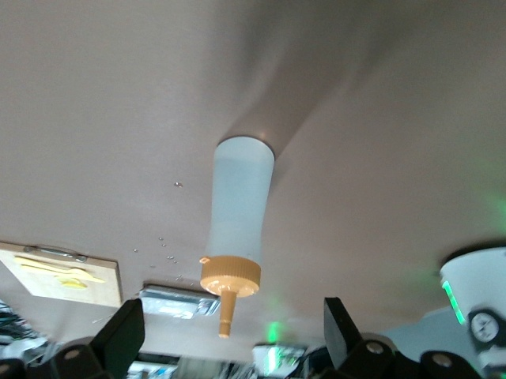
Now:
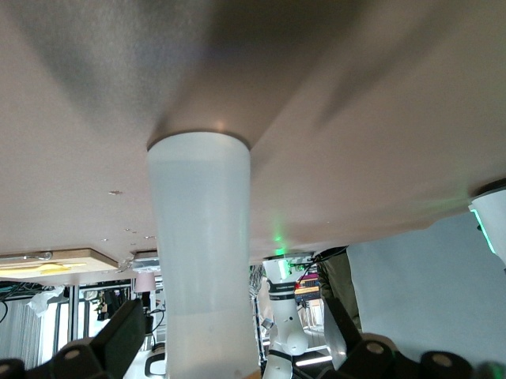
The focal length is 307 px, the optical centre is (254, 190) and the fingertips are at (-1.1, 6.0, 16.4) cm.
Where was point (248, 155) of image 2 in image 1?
[273, 164]
